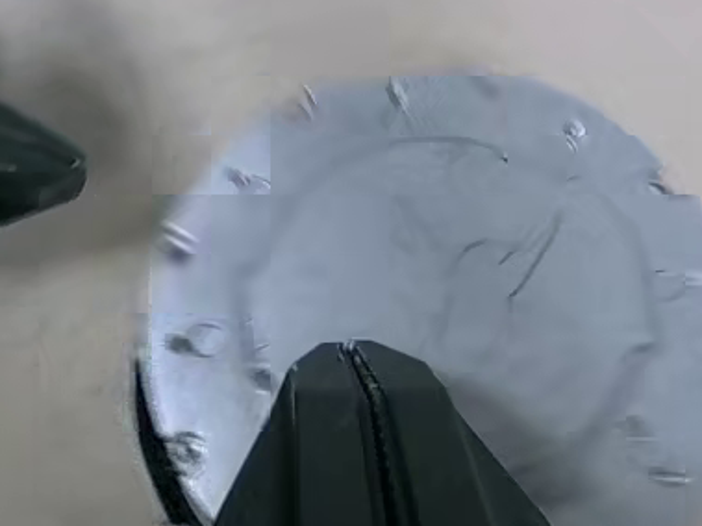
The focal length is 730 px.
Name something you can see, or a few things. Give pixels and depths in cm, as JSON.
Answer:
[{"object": "lid", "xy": [491, 302], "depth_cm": 10.8}]

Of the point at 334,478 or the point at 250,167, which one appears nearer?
the point at 334,478

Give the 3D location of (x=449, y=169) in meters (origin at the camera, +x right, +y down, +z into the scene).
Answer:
(0.015, -0.014, 0.117)

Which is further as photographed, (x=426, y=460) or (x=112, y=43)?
(x=112, y=43)

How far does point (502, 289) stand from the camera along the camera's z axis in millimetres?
109

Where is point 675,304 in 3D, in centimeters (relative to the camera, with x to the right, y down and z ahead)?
(4.6, 0.6, 11.1)

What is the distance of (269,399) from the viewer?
0.102m

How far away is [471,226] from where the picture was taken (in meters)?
0.113

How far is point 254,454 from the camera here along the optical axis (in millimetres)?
72

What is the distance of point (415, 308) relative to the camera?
0.107 m

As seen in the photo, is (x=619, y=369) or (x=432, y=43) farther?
(x=432, y=43)

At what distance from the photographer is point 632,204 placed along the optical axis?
0.117 metres

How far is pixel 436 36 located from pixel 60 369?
124mm

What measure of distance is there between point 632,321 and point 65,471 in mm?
104

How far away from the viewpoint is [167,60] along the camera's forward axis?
18.9 centimetres

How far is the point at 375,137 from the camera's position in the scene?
0.388 ft
